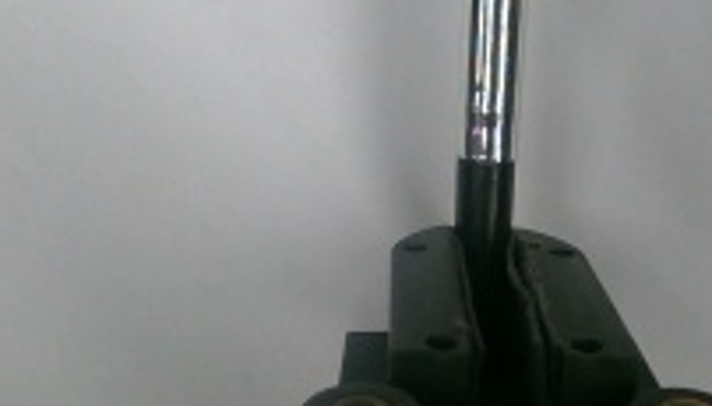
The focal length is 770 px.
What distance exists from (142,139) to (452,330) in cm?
6.7

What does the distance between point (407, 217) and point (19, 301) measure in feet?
0.215

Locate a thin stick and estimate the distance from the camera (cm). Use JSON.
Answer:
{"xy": [491, 1], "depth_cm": 8.1}

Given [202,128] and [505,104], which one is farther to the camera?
[202,128]

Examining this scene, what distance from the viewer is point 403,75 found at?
120 mm

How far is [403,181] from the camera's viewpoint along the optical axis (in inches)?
4.79

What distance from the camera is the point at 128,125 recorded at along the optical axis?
0.406ft

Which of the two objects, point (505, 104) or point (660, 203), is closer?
point (505, 104)

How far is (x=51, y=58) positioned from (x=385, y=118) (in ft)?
0.171

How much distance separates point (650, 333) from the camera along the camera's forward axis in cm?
12.2

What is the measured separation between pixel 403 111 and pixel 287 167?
0.067ft

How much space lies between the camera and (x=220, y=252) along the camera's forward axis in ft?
0.412

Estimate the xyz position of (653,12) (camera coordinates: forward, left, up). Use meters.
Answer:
(0.115, -0.045, 0.029)

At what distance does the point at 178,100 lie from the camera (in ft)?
0.403

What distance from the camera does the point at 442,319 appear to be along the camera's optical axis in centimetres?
8.1

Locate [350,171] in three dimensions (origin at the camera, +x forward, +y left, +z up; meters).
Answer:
(0.122, 0.001, 0.005)

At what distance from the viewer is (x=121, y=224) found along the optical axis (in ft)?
0.414
